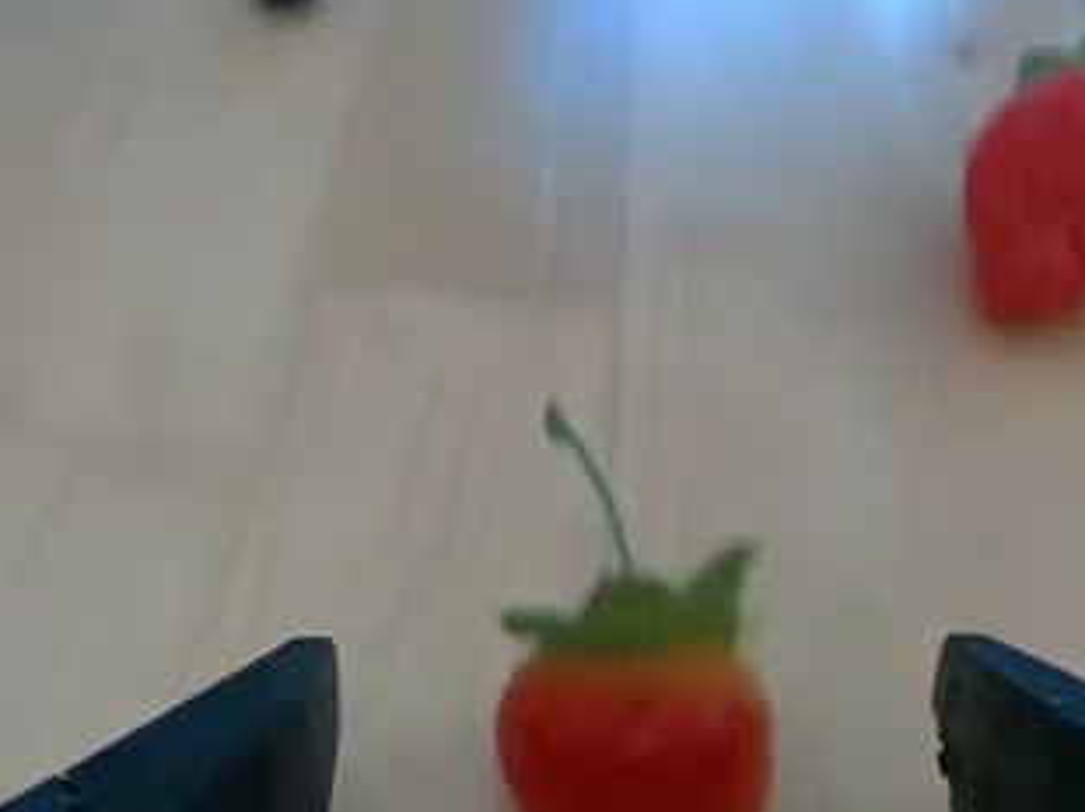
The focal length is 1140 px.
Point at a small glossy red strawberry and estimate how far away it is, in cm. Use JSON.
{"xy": [638, 750], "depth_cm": 10.8}
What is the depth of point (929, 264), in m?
0.191
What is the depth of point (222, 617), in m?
0.132
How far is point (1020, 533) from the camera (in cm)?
15.3
